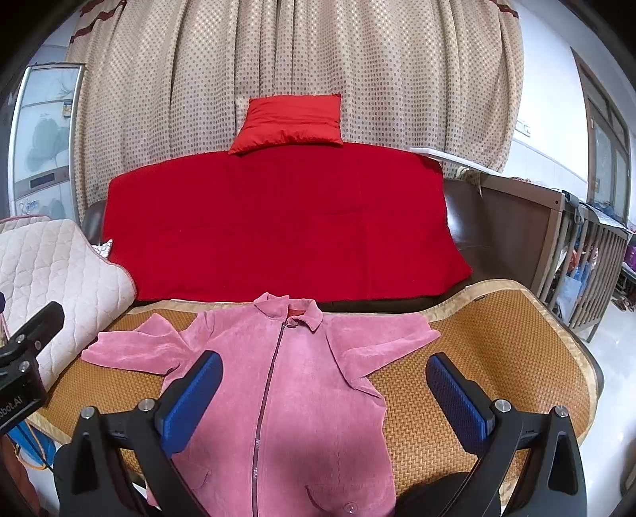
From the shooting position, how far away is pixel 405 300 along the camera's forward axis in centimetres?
77.4

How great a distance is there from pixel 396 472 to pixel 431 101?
1.426 m

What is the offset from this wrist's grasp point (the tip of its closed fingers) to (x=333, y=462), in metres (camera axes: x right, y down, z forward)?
(0.018, 0.250, 0.186)

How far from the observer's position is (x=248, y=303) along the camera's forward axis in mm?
745

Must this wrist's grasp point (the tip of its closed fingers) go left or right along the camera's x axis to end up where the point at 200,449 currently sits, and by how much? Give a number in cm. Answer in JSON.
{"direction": "left", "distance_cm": 20.7}

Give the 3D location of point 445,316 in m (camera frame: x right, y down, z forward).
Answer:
(0.387, 0.107, 0.695)

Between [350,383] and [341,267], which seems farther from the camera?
[341,267]

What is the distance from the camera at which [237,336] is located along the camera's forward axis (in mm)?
597

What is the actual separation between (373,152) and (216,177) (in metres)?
0.594

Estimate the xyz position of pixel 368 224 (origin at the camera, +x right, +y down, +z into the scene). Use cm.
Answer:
(16.0, -19.6, 81.4)

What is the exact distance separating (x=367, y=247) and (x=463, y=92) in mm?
1110

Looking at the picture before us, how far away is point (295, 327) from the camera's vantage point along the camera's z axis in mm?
637

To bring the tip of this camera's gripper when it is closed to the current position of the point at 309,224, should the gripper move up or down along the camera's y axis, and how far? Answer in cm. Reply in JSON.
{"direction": "up", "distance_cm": 22.7}

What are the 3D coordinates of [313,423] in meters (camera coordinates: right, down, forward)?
(-0.013, 0.249, 0.385)

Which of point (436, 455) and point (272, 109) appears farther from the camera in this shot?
point (272, 109)

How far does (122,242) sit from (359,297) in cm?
98.9

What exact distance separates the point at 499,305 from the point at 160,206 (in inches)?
48.18

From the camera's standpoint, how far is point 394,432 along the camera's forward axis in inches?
14.31

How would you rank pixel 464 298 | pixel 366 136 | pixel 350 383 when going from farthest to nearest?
pixel 366 136 → pixel 464 298 → pixel 350 383

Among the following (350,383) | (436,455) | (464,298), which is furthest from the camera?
(464,298)

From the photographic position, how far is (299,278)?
30.67 inches

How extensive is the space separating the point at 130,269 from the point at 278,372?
74.1cm

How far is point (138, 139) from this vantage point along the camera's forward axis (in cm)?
89.3

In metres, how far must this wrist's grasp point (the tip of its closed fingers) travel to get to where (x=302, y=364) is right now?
0.415

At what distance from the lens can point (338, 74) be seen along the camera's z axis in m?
0.919

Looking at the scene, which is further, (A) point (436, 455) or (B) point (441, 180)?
(B) point (441, 180)

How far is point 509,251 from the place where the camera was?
79.4 cm
